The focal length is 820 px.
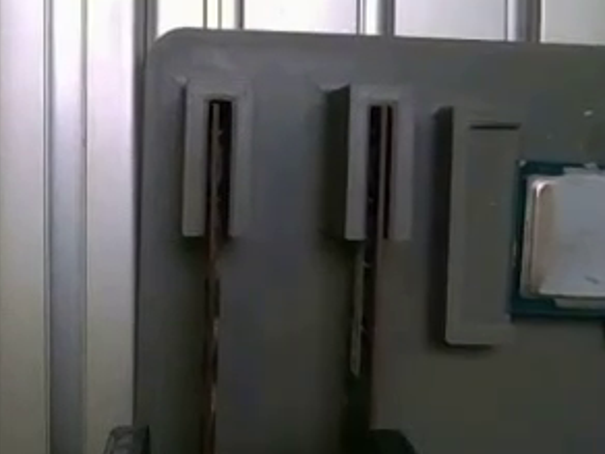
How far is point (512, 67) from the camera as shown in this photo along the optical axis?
21.1 centimetres

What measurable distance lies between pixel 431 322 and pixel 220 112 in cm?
7.5

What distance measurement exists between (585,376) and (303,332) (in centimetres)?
7.4

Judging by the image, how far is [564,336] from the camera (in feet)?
0.719

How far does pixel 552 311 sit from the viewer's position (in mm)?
208

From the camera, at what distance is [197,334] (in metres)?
0.203

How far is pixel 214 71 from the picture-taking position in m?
0.198

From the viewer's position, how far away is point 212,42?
7.83 inches

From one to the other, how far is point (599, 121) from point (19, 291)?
0.501ft

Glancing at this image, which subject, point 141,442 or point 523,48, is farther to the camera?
point 523,48

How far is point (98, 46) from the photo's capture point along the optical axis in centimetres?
20.0

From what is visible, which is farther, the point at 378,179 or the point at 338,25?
the point at 338,25

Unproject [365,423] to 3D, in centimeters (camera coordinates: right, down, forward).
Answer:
(1.5, 4.8, 20.6)

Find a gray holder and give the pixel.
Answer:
(508, 75)

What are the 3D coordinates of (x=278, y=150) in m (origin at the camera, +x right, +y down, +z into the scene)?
(-0.006, -0.019, 0.202)

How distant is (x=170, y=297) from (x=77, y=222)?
3.0 centimetres

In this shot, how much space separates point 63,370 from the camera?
0.204 m
